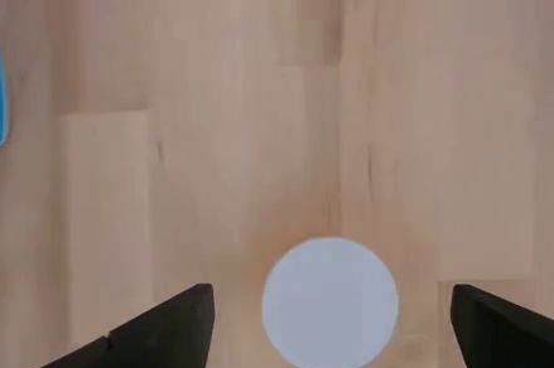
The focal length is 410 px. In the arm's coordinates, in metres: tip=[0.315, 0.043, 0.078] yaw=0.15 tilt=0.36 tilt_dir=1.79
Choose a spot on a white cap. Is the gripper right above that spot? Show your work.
White cap: at (331, 290)
Spot straight below the gripper: (332, 285)
Error right in the image ≈ 0.000 m
Error up in the image ≈ -0.001 m
Image right, in the arm's axes = (cos(yaw), sin(yaw)) = (cos(0.15), sin(0.15)) = (0.989, 0.149)
Image up, in the arm's axes = (-sin(yaw), cos(yaw)) = (-0.149, 0.989)
Move = error right × image right + error up × image up = 0.000 × (0.989, 0.149) + (-0.001) × (-0.149, 0.989) = (0.000, -0.001) m
Target = tip + move = (0.315, 0.043) + (0.000, -0.001) = (0.315, 0.042) m
Length of the move = √(0.000² + (-0.001)²) = 0.001 m
Lined up (within 0.02 m)? 0.001 < 0.02, so yes
